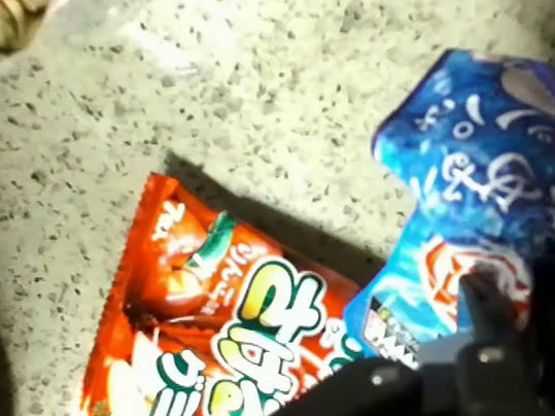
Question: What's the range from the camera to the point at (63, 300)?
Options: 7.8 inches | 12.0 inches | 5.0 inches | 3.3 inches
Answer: 12.0 inches

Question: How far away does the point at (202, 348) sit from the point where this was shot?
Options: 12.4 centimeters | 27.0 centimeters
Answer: 27.0 centimeters

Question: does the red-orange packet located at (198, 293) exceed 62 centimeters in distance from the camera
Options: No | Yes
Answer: No

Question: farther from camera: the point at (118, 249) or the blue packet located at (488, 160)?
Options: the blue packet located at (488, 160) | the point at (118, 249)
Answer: the point at (118, 249)

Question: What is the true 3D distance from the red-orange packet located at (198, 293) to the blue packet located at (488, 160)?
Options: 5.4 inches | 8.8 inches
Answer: 5.4 inches

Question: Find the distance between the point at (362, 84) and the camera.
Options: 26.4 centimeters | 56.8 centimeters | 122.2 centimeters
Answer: 26.4 centimeters

